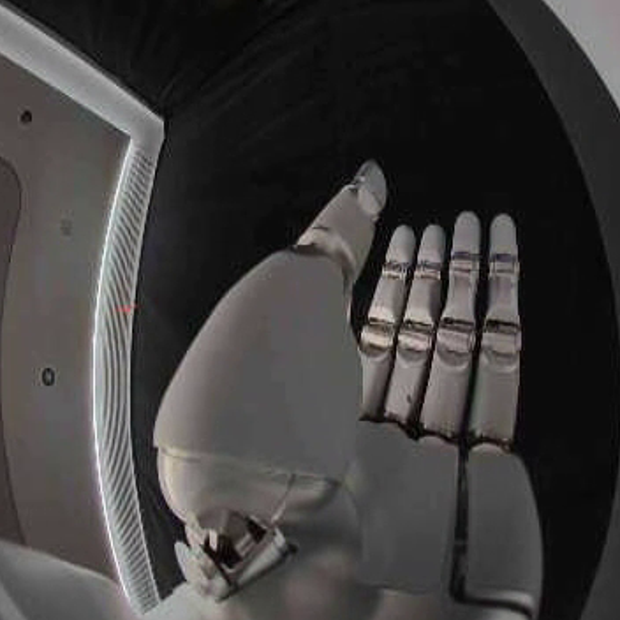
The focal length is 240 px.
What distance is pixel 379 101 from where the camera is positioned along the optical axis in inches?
21.99

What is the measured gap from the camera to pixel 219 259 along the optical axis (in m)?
0.890

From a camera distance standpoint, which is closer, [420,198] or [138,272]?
[420,198]

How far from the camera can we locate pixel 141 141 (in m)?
1.344

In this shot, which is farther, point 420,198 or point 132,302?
point 132,302

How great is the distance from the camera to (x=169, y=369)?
1062 millimetres

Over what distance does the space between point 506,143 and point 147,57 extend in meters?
1.900

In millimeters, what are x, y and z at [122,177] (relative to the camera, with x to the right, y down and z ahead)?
(-1341, -705, 1293)

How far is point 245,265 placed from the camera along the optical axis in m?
0.800

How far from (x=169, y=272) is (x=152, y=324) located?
0.296 meters

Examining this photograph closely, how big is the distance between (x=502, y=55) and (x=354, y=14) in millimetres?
563

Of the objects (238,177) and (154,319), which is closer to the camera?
(238,177)

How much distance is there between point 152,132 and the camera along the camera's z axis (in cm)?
138.5

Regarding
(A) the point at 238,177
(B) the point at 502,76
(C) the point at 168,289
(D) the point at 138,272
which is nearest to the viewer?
(B) the point at 502,76

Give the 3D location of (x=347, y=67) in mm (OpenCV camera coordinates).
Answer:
(114, -639, 618)

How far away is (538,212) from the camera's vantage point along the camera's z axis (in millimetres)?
334

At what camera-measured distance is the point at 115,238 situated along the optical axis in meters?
1.306

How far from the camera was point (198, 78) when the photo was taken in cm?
113.9

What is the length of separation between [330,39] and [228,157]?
575 millimetres

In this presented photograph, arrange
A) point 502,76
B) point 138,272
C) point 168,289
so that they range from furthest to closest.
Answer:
point 138,272
point 168,289
point 502,76

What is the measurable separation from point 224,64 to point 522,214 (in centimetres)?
154.4

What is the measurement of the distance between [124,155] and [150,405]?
1.360 meters

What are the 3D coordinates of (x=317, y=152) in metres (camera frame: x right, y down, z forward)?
(0.019, -0.384, 0.666)
